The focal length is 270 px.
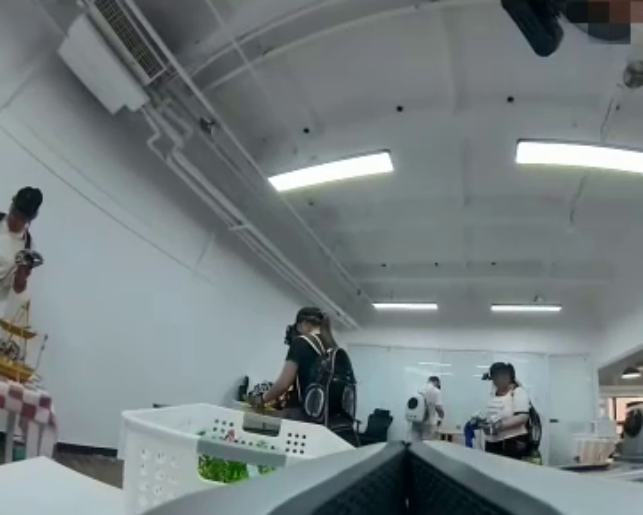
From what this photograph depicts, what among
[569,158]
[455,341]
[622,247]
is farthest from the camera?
[455,341]

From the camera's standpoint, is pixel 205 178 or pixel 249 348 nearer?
pixel 205 178

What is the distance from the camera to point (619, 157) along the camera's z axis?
1.133m

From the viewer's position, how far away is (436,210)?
136.81 inches

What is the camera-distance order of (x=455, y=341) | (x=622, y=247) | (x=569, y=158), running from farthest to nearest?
1. (x=455, y=341)
2. (x=622, y=247)
3. (x=569, y=158)

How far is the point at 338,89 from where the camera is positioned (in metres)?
2.509

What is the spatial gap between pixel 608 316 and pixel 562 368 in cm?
135.8

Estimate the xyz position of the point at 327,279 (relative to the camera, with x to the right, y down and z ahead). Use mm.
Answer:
(112, 427, 5333)

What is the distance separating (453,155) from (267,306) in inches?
131.47

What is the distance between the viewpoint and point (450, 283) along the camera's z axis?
4.938m

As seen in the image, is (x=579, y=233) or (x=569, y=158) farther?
(x=579, y=233)

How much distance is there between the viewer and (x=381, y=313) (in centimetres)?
568.8

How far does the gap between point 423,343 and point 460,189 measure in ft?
10.545

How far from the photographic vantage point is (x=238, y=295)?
3827 millimetres

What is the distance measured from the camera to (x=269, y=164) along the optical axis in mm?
3623

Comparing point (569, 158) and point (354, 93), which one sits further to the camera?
point (354, 93)

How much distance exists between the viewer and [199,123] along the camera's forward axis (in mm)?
2239

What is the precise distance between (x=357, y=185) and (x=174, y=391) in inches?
129.20

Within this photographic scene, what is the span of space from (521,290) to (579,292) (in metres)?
1.248

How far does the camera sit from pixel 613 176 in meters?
1.898

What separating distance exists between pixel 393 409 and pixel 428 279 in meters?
2.619

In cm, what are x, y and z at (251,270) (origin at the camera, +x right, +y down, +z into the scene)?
(-102.2, 17.9, 407.4)

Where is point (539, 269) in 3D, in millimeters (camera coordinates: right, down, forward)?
(3732, 47, 3687)
